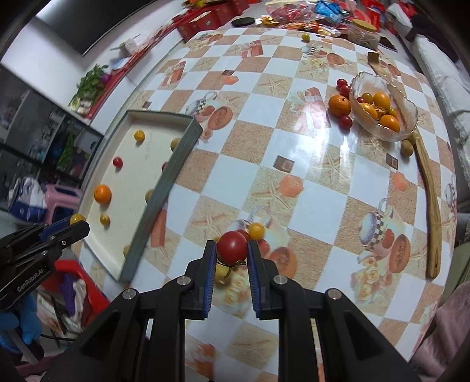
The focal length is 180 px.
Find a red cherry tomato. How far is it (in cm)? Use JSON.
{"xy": [232, 246], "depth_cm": 10.5}
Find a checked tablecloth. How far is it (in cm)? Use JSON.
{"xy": [308, 206], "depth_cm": 21.0}
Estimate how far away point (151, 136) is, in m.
0.314
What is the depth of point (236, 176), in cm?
24.8
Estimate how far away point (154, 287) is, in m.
0.242
